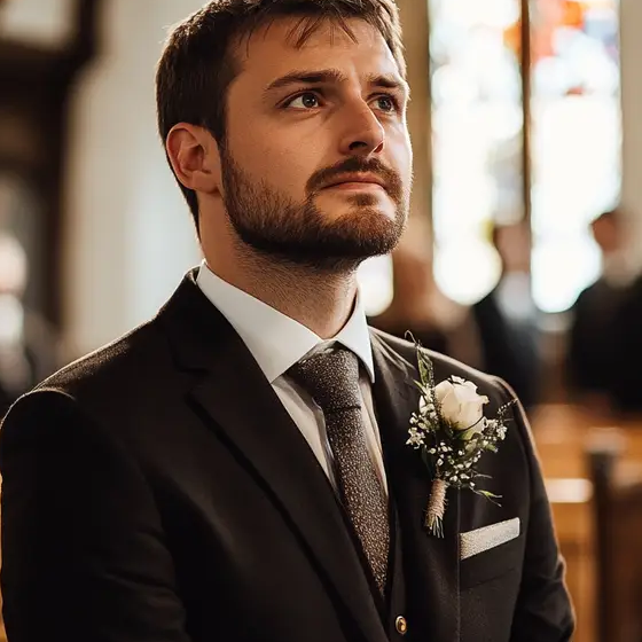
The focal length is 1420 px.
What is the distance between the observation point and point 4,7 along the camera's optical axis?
9.08 meters

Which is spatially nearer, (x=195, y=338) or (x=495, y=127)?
(x=195, y=338)

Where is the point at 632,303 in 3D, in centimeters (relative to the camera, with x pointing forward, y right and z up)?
(856, 187, 11)

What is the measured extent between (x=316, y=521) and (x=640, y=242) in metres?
9.05

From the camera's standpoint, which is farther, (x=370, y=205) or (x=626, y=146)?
(x=626, y=146)

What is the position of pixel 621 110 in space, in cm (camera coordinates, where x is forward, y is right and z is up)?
(1040, 218, 152)

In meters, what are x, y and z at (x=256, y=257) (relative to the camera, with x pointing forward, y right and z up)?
(1.57, -0.07, 0.07)

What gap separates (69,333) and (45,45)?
6.34 ft

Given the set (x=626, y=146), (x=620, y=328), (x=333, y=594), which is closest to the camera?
(x=333, y=594)

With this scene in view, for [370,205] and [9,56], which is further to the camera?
[9,56]

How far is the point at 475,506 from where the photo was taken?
5.37 feet

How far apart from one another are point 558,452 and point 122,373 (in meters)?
4.14

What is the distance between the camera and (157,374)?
1.52 m

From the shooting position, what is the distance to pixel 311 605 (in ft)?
4.73

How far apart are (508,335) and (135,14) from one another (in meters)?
4.60

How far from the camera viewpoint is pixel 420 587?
153cm

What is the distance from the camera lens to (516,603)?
170 centimetres

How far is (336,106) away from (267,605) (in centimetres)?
53

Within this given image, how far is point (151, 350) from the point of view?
155cm

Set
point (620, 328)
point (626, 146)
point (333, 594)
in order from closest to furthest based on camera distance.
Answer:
point (333, 594), point (620, 328), point (626, 146)

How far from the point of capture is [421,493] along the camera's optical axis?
1.59m

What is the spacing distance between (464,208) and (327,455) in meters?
9.73

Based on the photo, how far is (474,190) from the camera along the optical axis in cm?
1113
